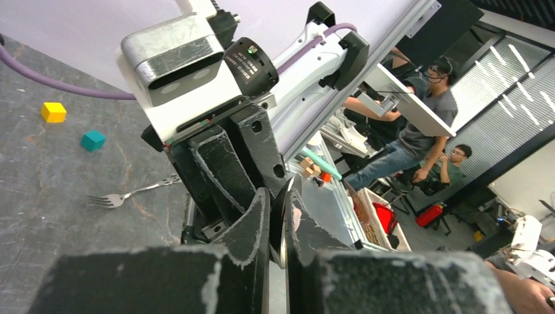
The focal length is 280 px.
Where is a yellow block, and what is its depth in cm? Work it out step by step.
Pixel: (53, 112)
Endpoints: (53, 102), (53, 123)
Apparent span = 123 - 102 = 21 px
Physical span: about 3.7 cm
Depth = focal length * physical span / apparent span = 280 * 3.7 / 21 = 49.3 cm
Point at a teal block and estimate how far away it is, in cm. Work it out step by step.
Pixel: (93, 139)
Endpoints: (88, 150), (98, 130)
Apparent span = sqrt((98 - 88)^2 + (150 - 130)^2) = 22 px
Physical span: about 3.9 cm
Depth = focal length * physical span / apparent span = 280 * 3.9 / 22 = 49.6 cm
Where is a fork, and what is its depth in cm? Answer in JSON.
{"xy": [127, 194], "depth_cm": 48.8}
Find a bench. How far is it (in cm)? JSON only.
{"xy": [39, 196], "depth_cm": 39.8}
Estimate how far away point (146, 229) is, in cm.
46.5
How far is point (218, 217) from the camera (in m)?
0.209
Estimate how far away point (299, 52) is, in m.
0.345
